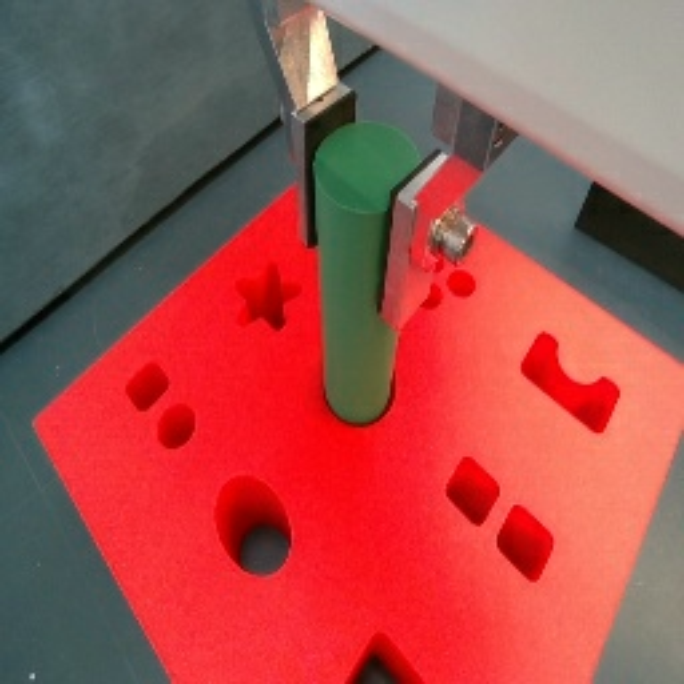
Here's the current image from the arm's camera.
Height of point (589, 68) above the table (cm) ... 19
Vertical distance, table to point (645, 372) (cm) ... 5
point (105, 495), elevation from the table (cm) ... 5
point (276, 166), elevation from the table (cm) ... 0
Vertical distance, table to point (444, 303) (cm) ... 5
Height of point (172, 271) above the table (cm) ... 0
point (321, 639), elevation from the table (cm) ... 5
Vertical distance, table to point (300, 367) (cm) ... 5
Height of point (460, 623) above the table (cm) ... 5
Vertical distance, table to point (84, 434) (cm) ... 5
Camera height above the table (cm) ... 22
